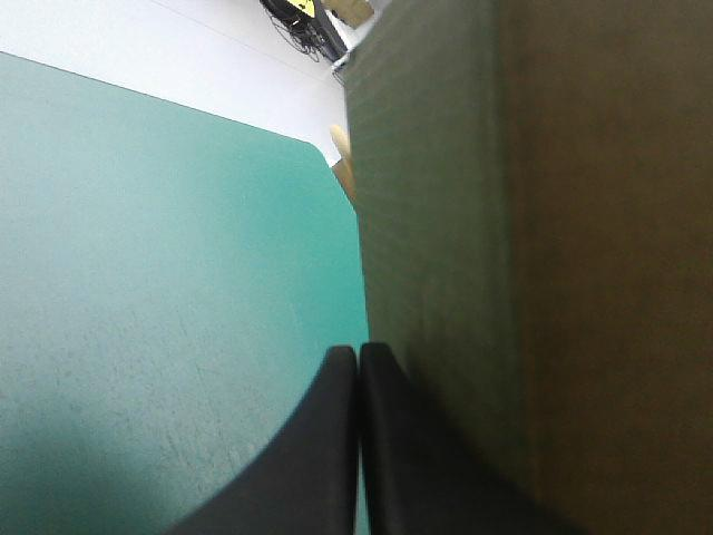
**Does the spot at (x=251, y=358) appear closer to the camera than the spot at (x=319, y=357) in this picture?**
yep

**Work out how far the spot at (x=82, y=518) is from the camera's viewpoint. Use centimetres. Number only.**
34.4

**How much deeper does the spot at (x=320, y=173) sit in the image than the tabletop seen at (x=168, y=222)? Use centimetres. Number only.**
37.1

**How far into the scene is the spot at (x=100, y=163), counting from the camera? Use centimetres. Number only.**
54.5

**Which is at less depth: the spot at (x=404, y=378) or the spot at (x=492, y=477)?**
spot at (x=492, y=477)

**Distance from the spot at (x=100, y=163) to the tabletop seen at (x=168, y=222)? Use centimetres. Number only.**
8.5

